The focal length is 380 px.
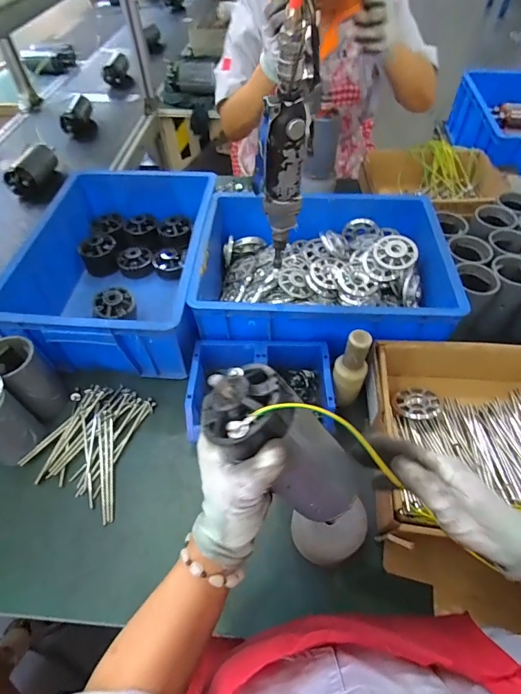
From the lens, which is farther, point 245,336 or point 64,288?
point 64,288

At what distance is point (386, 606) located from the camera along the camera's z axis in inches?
18.72

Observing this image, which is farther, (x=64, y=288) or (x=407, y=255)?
(x=64, y=288)

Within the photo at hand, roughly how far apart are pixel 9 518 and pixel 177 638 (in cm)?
35.5

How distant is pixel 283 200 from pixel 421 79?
0.670 metres

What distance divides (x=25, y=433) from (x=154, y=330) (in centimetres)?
24.6

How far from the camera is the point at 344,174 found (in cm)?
109.0

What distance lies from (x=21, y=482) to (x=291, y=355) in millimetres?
445

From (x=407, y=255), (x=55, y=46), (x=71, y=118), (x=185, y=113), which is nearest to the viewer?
(x=407, y=255)

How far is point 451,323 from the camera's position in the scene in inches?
22.05

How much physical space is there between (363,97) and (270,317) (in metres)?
0.731

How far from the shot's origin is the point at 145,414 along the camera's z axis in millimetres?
603

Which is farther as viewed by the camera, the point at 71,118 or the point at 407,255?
the point at 71,118

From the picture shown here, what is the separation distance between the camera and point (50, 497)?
0.538 meters

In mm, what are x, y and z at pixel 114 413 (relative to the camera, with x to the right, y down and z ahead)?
(-231, 105, 606)

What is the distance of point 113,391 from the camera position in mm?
636

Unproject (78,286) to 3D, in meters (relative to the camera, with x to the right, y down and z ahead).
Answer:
(-0.369, -0.121, 0.775)

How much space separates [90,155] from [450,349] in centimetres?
126.5

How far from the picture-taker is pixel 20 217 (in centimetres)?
99.2

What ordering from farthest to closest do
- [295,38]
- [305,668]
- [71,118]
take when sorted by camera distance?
1. [71,118]
2. [295,38]
3. [305,668]

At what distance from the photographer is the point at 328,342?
61.5 cm

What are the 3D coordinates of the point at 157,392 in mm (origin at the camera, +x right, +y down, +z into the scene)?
(-170, 75, 636)

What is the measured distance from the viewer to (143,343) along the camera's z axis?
1.929 ft
